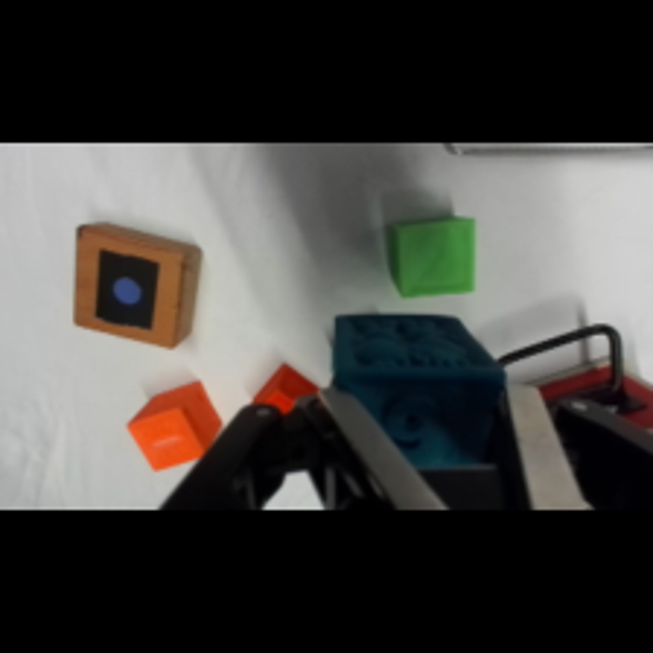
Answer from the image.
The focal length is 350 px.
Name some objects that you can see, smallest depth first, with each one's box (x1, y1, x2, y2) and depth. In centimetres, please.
1. green block: [388, 219, 475, 297], 26.6 cm
2. wooden block: [76, 224, 201, 350], 29.0 cm
3. orange block: [128, 382, 222, 472], 31.7 cm
4. orange block: [254, 364, 318, 414], 32.0 cm

